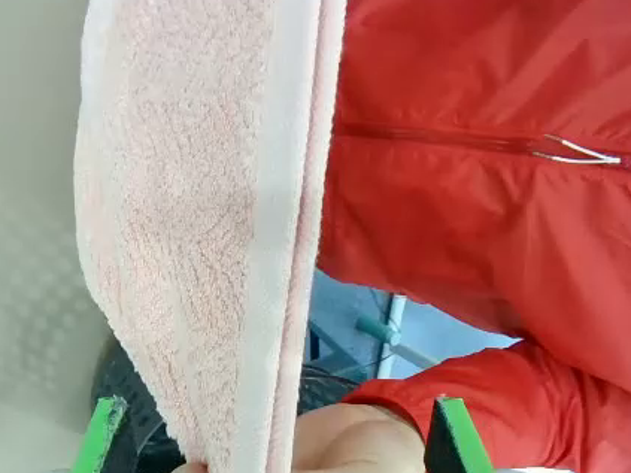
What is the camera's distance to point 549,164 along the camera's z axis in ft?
1.316

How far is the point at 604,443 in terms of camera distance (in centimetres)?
41.7

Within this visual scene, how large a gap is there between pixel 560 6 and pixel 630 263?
21.0cm

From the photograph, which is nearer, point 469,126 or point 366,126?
point 469,126

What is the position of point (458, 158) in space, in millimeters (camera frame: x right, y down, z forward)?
(126, -68, 459)

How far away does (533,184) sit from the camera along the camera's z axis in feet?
1.349

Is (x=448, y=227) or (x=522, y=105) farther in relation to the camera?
(x=448, y=227)

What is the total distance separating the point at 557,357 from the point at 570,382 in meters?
0.027

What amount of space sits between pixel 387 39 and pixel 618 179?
0.273 meters

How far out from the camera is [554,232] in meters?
0.401

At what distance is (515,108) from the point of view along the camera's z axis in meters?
0.418

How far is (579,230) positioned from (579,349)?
103 millimetres

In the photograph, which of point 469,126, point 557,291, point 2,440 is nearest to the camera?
point 557,291

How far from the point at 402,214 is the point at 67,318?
0.355 meters

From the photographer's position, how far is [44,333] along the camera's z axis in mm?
499

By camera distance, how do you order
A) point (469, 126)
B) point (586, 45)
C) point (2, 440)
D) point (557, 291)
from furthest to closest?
point (2, 440) → point (469, 126) → point (557, 291) → point (586, 45)

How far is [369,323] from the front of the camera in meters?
2.158

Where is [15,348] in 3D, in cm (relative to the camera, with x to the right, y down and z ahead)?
(-30.5, 11.2, 48.3)

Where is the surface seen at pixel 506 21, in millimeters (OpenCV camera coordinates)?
(168, -187, 424)

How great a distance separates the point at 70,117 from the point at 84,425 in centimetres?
34.2

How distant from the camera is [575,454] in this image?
431mm

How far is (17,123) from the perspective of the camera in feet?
1.450

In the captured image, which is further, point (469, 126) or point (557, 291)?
point (469, 126)
